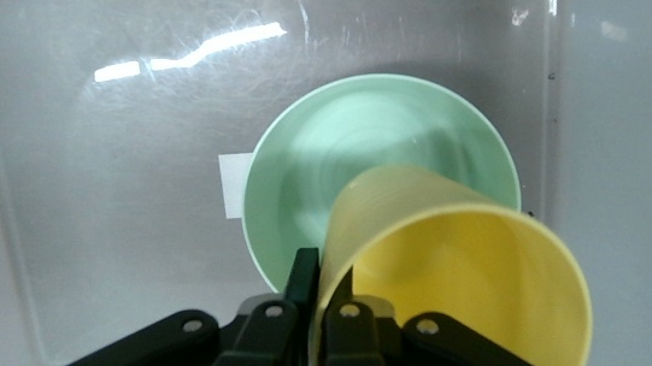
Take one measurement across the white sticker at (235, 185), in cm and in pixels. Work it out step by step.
Actual size ≈ 3.5 cm
Edges: (235, 154), (235, 217)
Size in pixels = 217 - 154 = 63 px
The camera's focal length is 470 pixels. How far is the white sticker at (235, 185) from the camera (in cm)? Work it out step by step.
Depth = focal length * actual size / size in pixels = 470 * 3.5 / 63 = 26.1 cm
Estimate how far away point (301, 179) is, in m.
0.238
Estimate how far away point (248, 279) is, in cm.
25.7
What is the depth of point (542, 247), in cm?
14.5
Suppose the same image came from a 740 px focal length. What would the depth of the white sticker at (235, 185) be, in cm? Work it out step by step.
Depth = focal length * actual size / size in pixels = 740 * 3.5 / 63 = 41.1 cm
